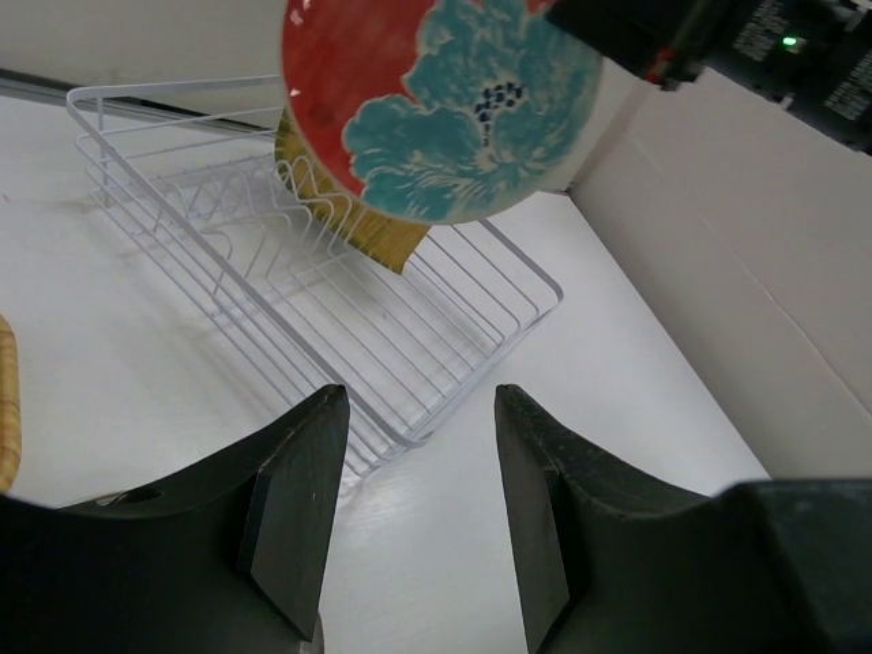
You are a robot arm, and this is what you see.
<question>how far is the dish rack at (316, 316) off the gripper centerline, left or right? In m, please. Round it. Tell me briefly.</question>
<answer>For the dish rack at (316, 316): 0.12 m to the left.</answer>
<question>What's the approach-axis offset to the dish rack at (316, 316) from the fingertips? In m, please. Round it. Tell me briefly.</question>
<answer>I'd say 0.27 m.</answer>
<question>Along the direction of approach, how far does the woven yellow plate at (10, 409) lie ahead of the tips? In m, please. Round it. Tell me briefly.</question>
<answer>Approx. 0.10 m.</answer>
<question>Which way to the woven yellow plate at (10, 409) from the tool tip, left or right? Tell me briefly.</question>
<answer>From what I can see, left.</answer>
